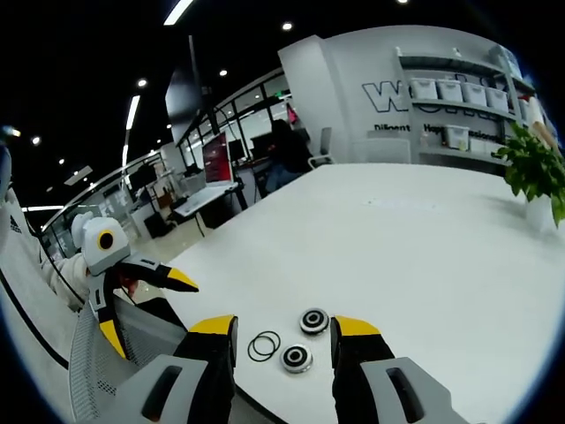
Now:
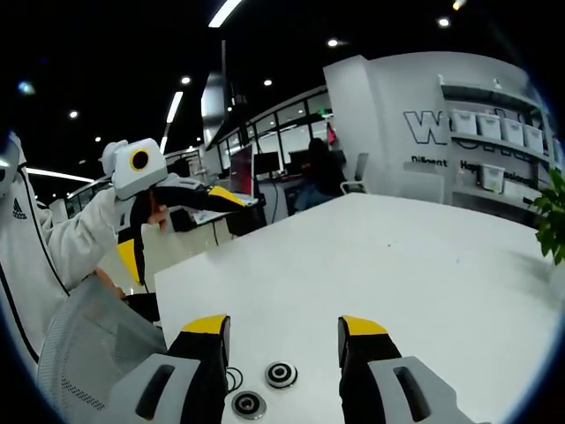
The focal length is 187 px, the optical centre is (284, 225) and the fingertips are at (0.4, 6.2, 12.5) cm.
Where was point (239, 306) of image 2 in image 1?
[242, 285]
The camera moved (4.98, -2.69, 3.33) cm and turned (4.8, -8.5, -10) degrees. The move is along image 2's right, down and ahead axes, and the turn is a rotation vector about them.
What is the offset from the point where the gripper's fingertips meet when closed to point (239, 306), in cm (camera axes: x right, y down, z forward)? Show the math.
Match in image 1: (242, 285)
Lens distortion: too large to triangulate
Depth ≈ 35.0 cm
Right of the camera ≈ -9.2 cm
Down from the camera ≈ 16.7 cm
Offset = (right, down, depth) - fingertips = (-9.2, 16.7, 35.0) - (0.4, 6.2, 12.5) = (-9.6, 10.5, 22.5) cm
Between the fingers? no
